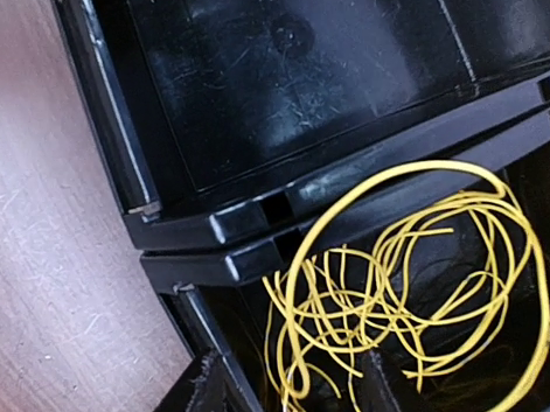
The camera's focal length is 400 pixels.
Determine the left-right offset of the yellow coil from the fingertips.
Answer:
Approximately 3 cm right.
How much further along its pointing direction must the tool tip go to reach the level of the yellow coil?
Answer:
Something like 6 cm.
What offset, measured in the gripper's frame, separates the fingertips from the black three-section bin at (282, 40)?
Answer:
Move 0 cm left, 7 cm up and 12 cm forward.
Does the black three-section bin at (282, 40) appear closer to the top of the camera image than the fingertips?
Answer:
Yes.
